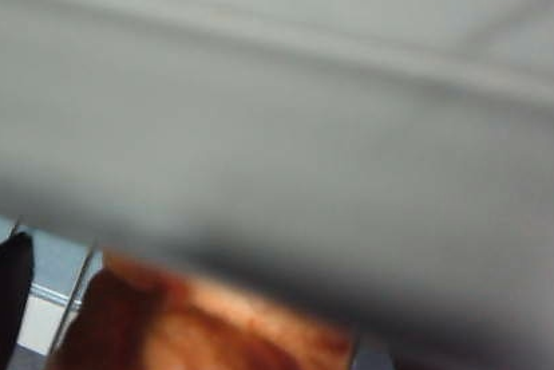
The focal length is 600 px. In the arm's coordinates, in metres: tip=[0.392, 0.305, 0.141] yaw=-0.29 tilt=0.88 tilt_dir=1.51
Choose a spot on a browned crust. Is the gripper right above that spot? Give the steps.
Browned crust: pixel (189, 357)
Spot straight below the gripper: (223, 269)
Gap right in the image ≈ 0.002 m
Gap up in the image ≈ -0.021 m
Image right, in the arm's axes = (cos(yaw), sin(yaw)) = (cos(-0.29), sin(-0.29)) = (0.958, -0.286)
Image up, in the arm's axes = (-sin(yaw), cos(yaw)) = (0.286, 0.958)
Move = gap right × image right + gap up × image up = 0.002 × (0.958, -0.286) + (-0.021) × (0.286, 0.958) = (-0.004, -0.021) m
New position = tip + move = (0.392, 0.305) + (-0.004, -0.021) = (0.388, 0.284) m
Distance to move = √((-0.004)² + (-0.021)²) = 0.021 m
Lined up (within 0.02 m)? 0.021 ≥ 0.02, so no
